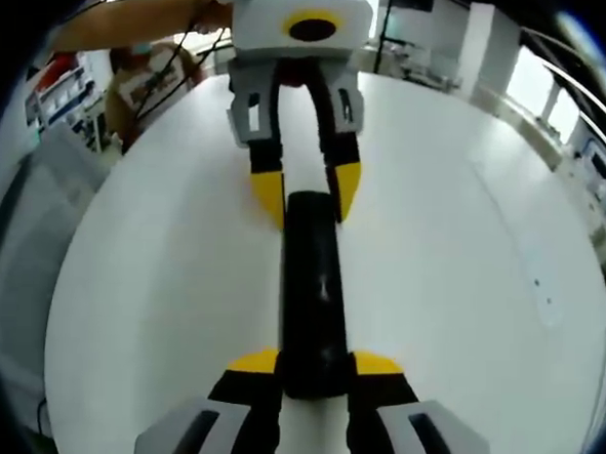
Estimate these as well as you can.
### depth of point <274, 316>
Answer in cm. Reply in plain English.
In this image, the depth of point <274, 316> is roughly 13.7 centimeters.

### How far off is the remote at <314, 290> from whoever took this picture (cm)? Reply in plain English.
Relative to the camera, the remote at <314, 290> sits at a depth of 12.3 centimeters.

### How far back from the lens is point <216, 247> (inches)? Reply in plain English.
The range from the camera to point <216, 247> is 6.6 inches.

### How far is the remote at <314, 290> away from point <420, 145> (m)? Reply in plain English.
Measured point to point, the remote at <314, 290> and point <420, 145> are 0.277 meters apart.

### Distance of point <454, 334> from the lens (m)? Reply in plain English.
The camera sees point <454, 334> at a depth of 0.123 meters.

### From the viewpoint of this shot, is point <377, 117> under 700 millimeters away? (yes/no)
Yes

